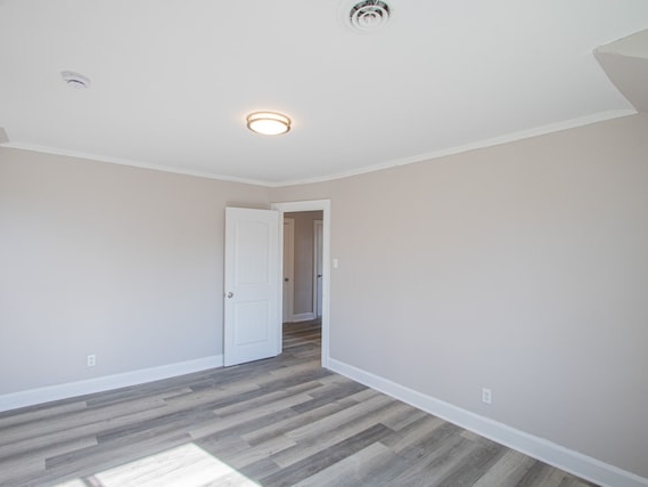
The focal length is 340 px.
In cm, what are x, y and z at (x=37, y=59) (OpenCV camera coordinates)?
(-144, -92, 165)

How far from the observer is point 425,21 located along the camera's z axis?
4.57 feet

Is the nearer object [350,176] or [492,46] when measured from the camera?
[492,46]

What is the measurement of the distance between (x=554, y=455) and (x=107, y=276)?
4.29 m

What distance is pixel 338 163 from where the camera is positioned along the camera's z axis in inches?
149

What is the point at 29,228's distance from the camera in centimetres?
313

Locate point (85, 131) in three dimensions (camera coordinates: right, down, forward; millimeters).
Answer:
(-1965, -921, 2733)

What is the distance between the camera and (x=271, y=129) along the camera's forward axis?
2.48 meters

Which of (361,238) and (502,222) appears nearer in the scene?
(502,222)

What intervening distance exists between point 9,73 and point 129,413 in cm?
281

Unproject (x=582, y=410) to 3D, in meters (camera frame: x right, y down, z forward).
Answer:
(1.77, 1.14, 2.39)

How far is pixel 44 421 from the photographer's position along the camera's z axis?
9.46 ft

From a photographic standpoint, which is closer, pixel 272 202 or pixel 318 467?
pixel 318 467

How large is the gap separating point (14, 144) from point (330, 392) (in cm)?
392

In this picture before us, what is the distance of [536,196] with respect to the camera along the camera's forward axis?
8.61 feet

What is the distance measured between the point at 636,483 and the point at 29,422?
4.55 m

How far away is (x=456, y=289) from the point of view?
310 centimetres

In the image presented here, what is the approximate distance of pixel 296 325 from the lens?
6712 mm

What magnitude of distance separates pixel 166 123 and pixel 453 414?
3443 mm

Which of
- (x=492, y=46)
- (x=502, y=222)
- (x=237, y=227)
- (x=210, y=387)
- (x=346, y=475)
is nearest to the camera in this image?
(x=492, y=46)

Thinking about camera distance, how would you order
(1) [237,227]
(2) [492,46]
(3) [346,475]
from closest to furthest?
(2) [492,46] < (3) [346,475] < (1) [237,227]

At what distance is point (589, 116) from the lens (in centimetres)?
236

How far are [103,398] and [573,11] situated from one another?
4508 millimetres
